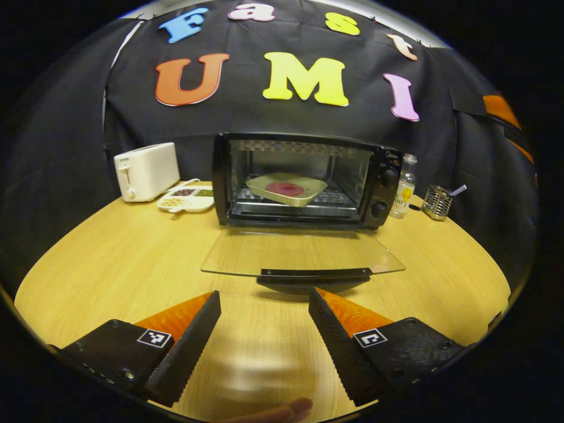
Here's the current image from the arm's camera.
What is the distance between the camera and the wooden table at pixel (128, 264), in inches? Approximately 8.4 inches.
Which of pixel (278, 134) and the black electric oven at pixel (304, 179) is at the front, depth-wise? Pixel (278, 134).
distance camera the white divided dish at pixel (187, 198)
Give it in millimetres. Approximately 427 millimetres.
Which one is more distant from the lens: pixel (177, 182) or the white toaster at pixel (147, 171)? Pixel (177, 182).
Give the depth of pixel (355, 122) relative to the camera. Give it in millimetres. Approximately 591 millimetres.
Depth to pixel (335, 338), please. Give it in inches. Approximately 3.1 inches.
